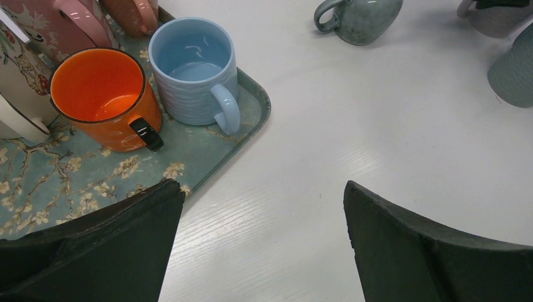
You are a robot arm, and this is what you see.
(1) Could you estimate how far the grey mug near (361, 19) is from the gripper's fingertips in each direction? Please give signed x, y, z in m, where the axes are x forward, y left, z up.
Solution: (0.235, -0.135, 0.208)
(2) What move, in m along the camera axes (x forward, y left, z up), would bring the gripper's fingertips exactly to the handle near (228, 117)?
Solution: (0.142, 0.040, 0.055)
